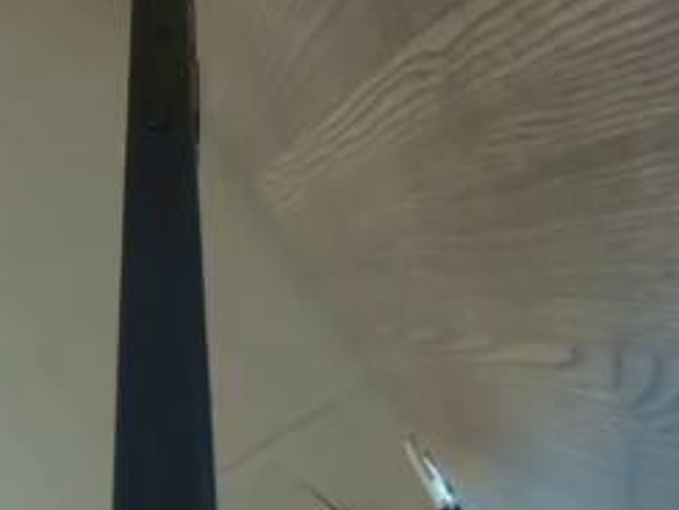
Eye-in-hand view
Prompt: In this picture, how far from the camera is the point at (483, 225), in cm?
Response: 45.7

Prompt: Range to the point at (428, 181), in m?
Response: 0.486

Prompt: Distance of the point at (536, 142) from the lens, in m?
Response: 0.368

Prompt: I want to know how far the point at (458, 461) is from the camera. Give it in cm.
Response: 78.7

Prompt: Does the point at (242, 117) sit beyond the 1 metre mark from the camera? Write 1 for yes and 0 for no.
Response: 0

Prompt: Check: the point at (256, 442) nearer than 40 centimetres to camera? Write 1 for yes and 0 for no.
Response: 0

